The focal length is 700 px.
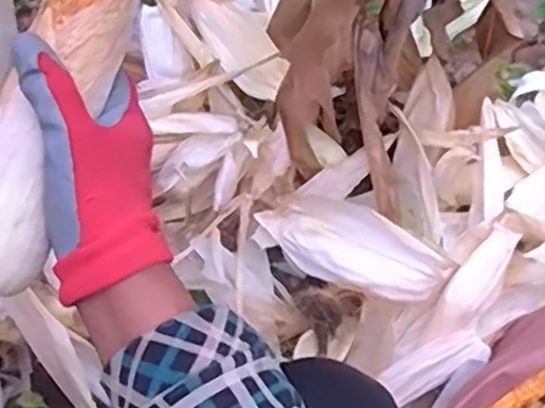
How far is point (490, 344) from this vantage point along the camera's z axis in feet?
2.506

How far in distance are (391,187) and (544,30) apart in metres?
0.434

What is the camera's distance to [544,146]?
33.63 inches

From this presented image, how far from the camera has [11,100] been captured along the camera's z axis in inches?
15.46

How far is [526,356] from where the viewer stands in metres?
0.644

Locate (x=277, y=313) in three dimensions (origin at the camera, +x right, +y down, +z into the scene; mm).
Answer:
(7, 135, 864)

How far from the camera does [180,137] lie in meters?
0.873

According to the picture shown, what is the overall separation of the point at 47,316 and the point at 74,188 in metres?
0.512

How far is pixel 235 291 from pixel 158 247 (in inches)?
19.21

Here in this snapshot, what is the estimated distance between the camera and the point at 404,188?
883mm

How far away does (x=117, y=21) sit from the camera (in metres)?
0.391

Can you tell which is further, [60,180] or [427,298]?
[427,298]

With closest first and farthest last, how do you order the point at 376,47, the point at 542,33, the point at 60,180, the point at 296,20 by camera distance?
the point at 60,180 < the point at 296,20 < the point at 376,47 < the point at 542,33

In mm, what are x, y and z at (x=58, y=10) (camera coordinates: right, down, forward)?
(-117, -106, 382)

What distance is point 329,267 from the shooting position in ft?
2.657

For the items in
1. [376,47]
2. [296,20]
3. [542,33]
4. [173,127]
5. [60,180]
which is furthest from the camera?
[542,33]

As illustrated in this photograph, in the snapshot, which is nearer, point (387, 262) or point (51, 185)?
point (51, 185)

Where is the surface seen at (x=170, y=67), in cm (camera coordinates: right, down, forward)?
(-13.2, -17.8, 91.2)

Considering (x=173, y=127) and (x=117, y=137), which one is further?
(x=173, y=127)

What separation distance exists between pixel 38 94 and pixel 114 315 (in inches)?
4.80

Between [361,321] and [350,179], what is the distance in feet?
0.560

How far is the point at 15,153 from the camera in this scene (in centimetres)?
38.4

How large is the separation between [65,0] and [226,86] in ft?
1.677
